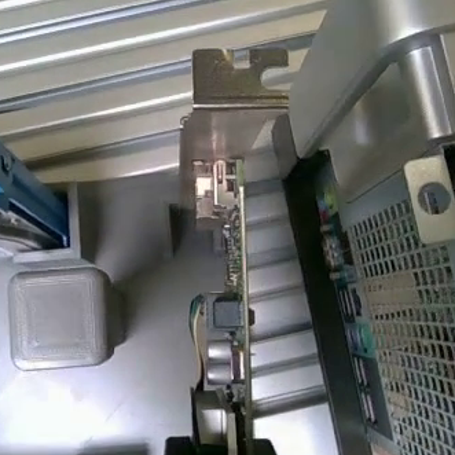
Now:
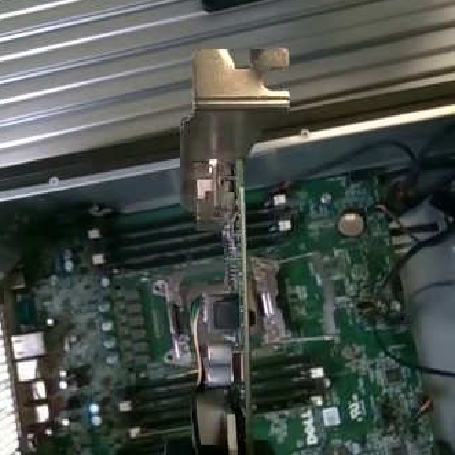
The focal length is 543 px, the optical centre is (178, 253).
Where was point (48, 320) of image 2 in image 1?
hidden
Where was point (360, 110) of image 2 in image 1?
out of view
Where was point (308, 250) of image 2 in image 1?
out of view
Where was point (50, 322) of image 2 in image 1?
hidden
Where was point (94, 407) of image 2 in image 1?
out of view
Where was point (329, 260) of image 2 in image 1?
out of view
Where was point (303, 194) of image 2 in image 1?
out of view
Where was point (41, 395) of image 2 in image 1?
hidden
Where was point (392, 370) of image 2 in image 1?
out of view
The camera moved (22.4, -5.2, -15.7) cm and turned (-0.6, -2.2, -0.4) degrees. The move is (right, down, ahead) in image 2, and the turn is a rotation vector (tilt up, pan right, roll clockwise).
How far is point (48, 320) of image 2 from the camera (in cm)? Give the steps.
Match in image 1: hidden, so can't triangulate
Depth ≈ 42.5 cm
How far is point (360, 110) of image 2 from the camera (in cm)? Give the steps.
Match in image 1: out of view, so can't triangulate
Depth ≈ 28.7 cm
